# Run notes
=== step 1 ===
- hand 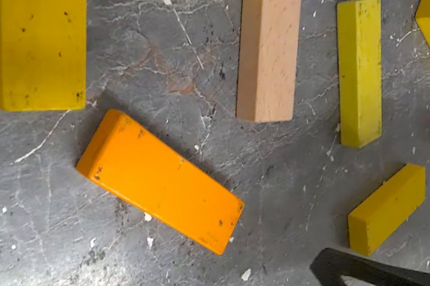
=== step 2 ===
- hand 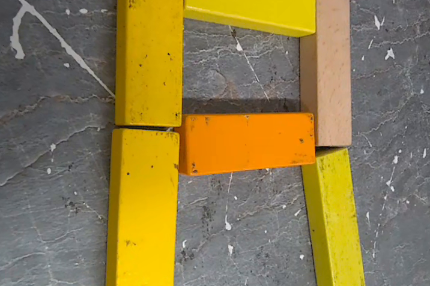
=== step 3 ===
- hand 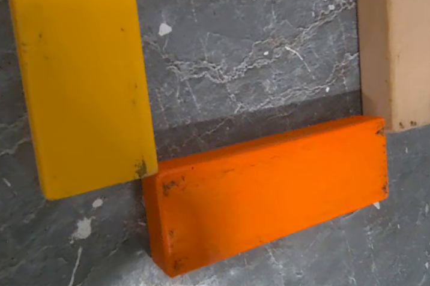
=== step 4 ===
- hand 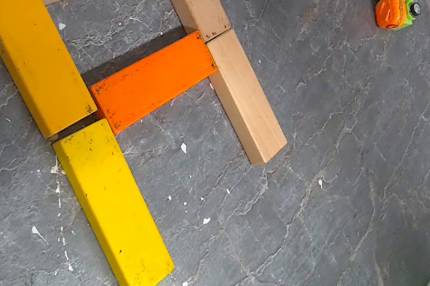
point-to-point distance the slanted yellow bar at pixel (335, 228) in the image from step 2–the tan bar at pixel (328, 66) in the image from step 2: 9.1 cm
